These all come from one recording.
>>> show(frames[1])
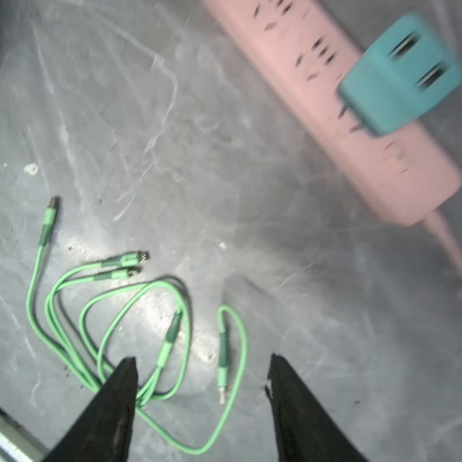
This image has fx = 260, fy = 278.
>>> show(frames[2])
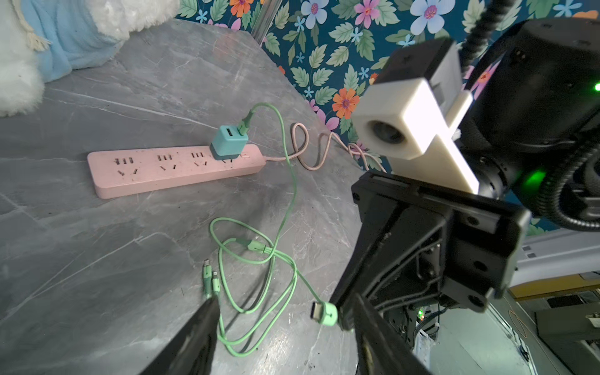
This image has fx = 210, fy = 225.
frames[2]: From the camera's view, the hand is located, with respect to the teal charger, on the right.
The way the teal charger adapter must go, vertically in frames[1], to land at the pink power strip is down.
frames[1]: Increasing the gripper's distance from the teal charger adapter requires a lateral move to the left.
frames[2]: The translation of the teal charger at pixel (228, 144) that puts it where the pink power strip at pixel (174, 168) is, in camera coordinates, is 62 mm to the left, 33 mm down and 24 mm back.
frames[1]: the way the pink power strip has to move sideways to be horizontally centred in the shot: left.
